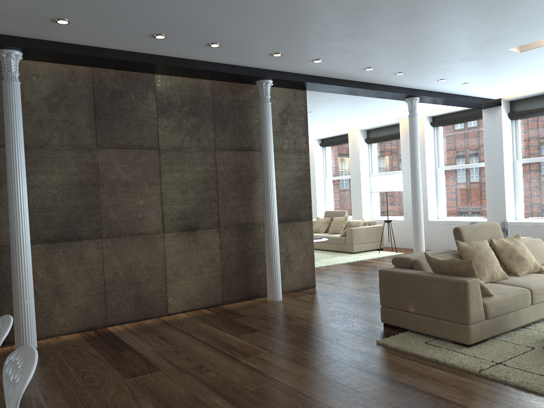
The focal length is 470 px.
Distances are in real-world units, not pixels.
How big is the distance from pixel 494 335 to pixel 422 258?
921 millimetres

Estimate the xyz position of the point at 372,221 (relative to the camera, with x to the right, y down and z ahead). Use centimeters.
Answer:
(236, 41, 1108)

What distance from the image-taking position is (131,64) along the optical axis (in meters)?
5.14

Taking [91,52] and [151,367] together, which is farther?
[91,52]

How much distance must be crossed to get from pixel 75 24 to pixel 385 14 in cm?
281

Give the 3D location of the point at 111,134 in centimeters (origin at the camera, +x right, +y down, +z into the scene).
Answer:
(-181, -78, 533)

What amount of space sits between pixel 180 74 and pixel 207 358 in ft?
11.0

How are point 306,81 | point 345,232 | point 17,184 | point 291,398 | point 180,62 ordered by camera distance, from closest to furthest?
point 291,398
point 17,184
point 180,62
point 306,81
point 345,232

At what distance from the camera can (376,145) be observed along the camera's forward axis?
1218 cm

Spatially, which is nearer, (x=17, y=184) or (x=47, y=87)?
(x=17, y=184)

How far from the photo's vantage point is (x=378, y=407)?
2.99 m

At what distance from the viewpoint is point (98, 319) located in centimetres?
522

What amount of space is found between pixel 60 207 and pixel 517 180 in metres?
8.14

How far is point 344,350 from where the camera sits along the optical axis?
4.09 meters

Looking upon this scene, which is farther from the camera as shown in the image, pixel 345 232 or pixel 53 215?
pixel 345 232

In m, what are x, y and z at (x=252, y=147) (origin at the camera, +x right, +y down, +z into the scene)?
(-0.26, -0.76, 6.37)

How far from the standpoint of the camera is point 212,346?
14.5 feet

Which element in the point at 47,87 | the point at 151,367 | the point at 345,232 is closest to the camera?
the point at 151,367

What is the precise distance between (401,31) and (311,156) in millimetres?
8997

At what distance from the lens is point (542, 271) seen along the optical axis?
17.1ft

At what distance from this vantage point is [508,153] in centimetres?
910

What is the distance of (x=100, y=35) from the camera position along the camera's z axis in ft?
14.8

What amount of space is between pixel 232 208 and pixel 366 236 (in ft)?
17.3
